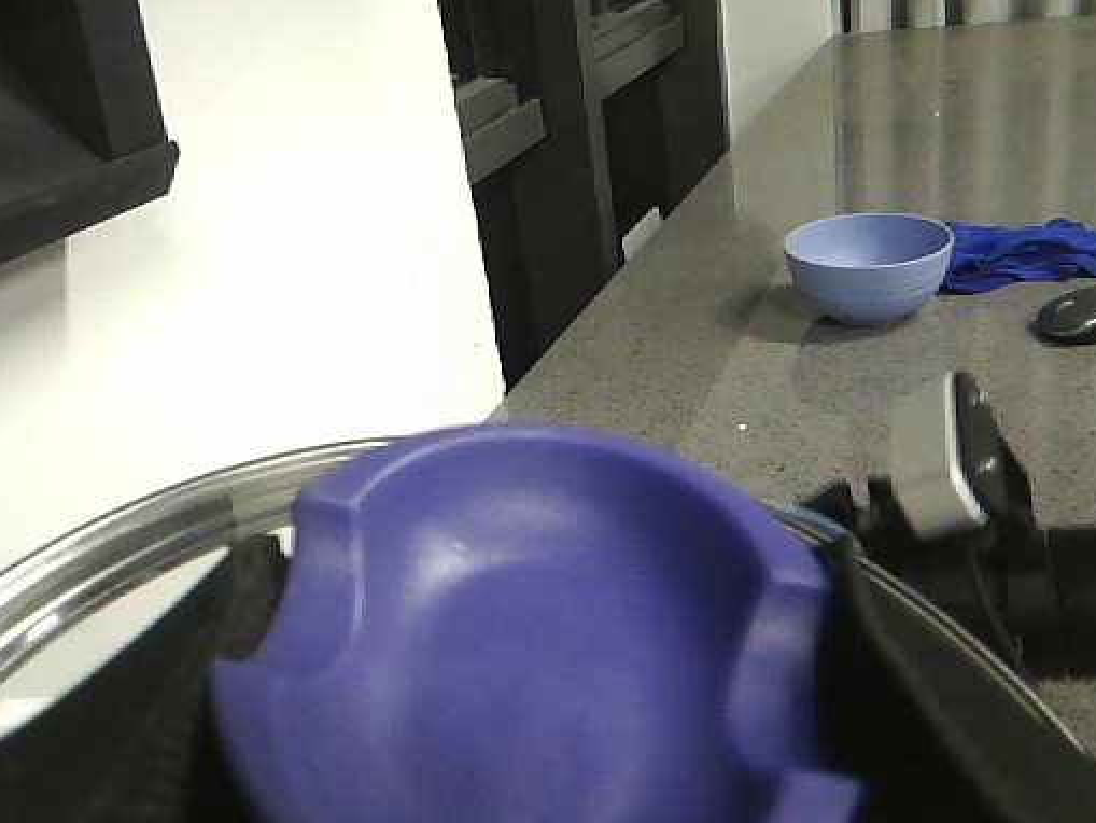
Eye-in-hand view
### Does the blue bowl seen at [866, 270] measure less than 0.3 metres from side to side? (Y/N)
Y

